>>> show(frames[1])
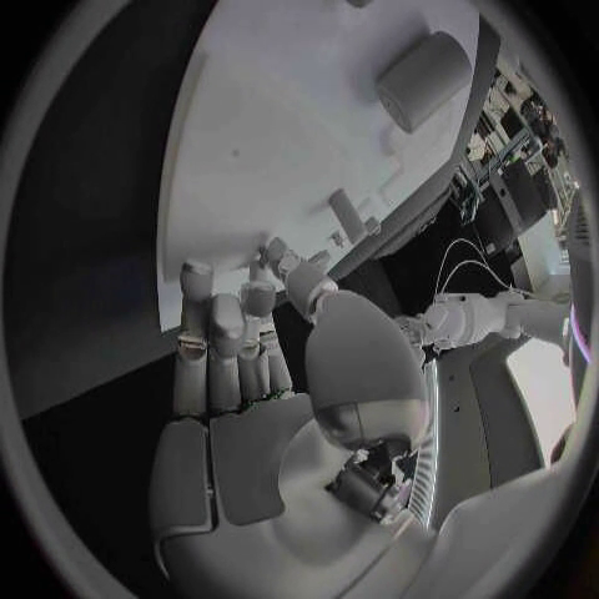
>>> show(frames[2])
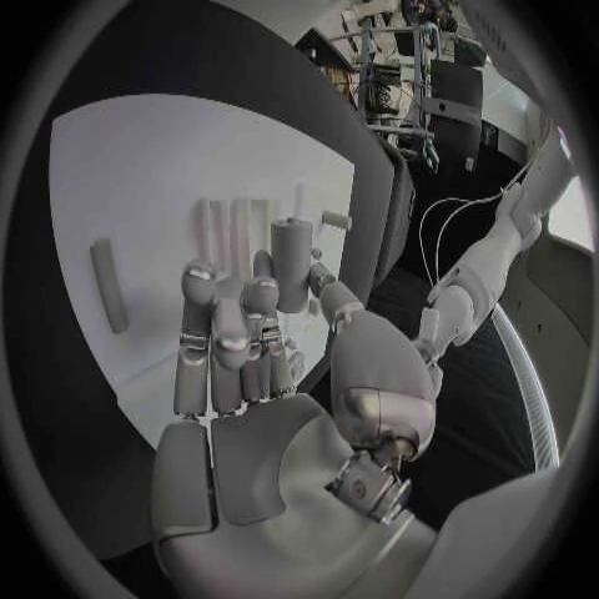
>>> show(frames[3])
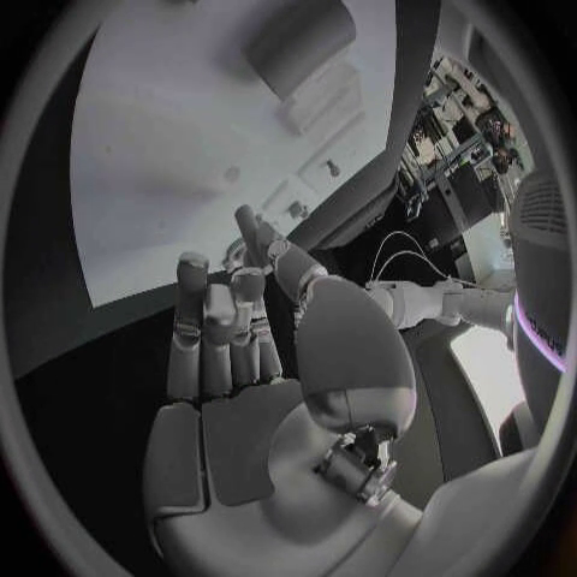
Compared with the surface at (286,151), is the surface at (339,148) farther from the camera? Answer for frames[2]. yep
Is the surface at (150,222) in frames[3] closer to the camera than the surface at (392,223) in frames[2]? yep
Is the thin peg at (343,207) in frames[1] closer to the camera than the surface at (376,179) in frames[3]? yep
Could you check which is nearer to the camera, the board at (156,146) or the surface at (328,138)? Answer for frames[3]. the board at (156,146)
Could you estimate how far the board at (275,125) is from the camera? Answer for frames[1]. 6.0 centimeters
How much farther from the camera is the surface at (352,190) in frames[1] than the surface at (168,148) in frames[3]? 8.6 centimeters
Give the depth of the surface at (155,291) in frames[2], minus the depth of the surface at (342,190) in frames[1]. -2.4 centimeters
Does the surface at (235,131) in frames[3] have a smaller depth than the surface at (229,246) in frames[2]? yep
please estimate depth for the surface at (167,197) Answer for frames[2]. 8.9 centimeters
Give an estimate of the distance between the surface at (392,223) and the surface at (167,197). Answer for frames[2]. 101.6 centimeters
